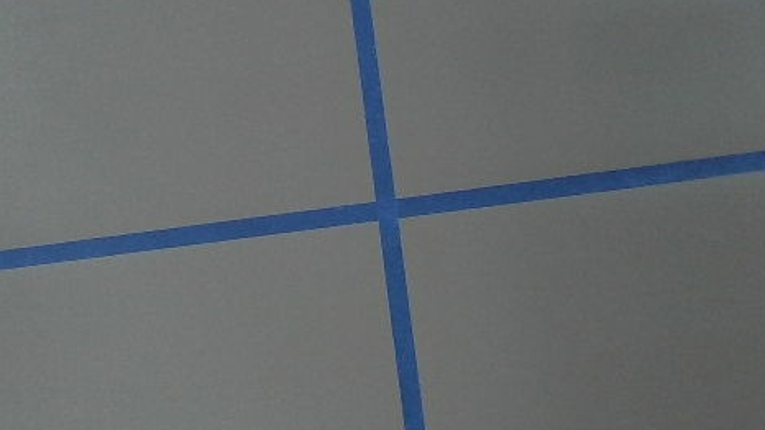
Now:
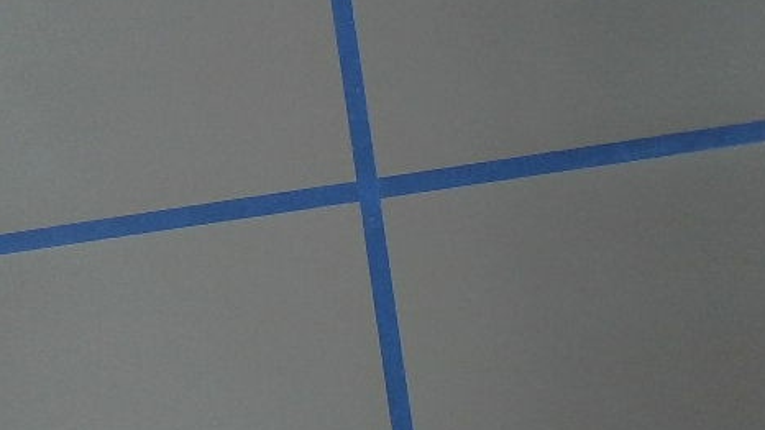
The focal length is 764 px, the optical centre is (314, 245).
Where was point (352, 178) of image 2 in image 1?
[371, 198]
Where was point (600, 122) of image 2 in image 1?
[609, 149]
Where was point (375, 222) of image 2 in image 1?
[392, 241]
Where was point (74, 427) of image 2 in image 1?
out of view
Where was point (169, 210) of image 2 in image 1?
[195, 226]
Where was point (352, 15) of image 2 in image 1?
[374, 43]
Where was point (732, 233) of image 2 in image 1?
[734, 258]
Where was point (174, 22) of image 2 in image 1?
[204, 45]
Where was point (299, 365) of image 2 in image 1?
[318, 376]
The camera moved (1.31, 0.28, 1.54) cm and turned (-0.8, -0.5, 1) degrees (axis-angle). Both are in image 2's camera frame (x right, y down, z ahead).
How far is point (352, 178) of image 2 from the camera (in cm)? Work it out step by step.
Same point in image 1: (371, 198)
Lens distortion: small
Without the rotation = (371, 198) rotated by (0.8, 0.5, -1) degrees = (377, 186)
Shift in x = 377 − 352 = 25 px
Pixels from centre = 377 − 314 = 63 px
Depth = (focal length × move right − pixels from centre × move ahead) / shift = (764 × 1.31 − 63 × 1.54) / 25 = (1000.84 − 97.02) / 25 = 903.82 / 25 = 36.2 cm
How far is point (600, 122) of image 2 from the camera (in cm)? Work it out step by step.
Same point in image 1: (609, 149)
Lens distortion: small
Without the rotation = (609, 149) rotated by (0.8, 0.5, -1) degrees = (615, 133)
Shift in x = 615 − 600 = 15 px
Pixels from centre = 615 − 314 = 301 px
Depth = (focal length × move right − pixels from centre × move ahead) / shift = (764 × 1.31 − 301 × 1.54) / 15 = (1000.84 − 463.54) / 15 = 537.3 / 15 = 35.8 cm
